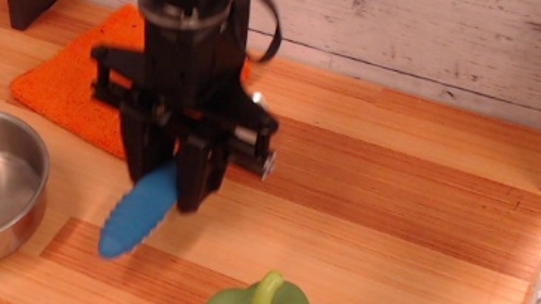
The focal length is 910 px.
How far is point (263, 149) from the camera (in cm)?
41.0
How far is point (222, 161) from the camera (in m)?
0.447
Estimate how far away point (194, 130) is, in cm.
42.3
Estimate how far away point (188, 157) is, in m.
0.423
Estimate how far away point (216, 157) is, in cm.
42.4
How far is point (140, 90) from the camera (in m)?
0.432
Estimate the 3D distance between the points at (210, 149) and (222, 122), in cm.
1.4
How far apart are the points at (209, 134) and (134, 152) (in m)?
0.047
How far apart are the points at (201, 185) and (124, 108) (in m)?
0.052
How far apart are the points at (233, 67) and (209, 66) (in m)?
0.025
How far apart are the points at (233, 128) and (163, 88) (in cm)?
3.9
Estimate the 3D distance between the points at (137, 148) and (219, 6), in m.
0.089
